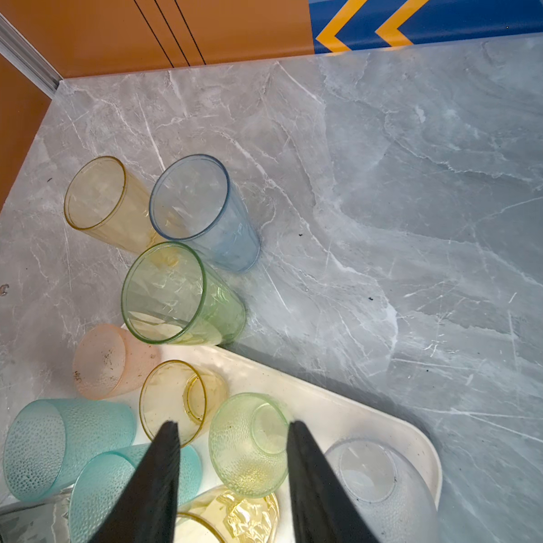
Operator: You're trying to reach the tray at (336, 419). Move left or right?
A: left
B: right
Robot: B
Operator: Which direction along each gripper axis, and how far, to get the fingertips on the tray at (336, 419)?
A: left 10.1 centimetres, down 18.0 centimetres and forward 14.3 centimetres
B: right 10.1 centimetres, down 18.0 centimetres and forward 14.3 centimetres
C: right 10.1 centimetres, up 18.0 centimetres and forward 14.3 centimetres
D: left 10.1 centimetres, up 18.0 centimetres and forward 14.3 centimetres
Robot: B
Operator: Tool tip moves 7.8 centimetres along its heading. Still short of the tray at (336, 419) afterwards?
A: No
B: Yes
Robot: B
